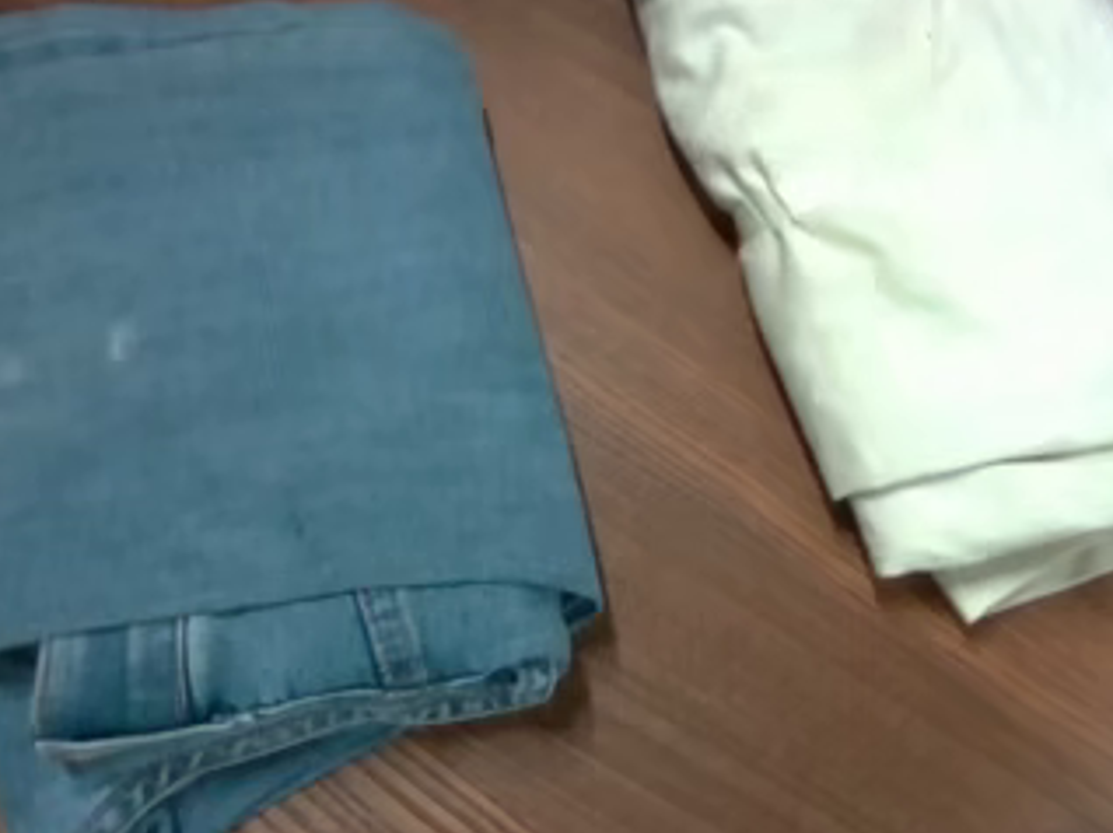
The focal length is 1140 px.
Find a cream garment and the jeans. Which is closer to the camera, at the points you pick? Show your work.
Cream garment: at (1023, 327), depth ≈ 36.6 cm
Jeans: at (267, 568), depth ≈ 30.6 cm
Comparison: 30.6 < 36.6
Closer to the camera: jeans
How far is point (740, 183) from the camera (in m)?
0.38
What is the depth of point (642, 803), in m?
0.36
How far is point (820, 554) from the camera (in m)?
0.39
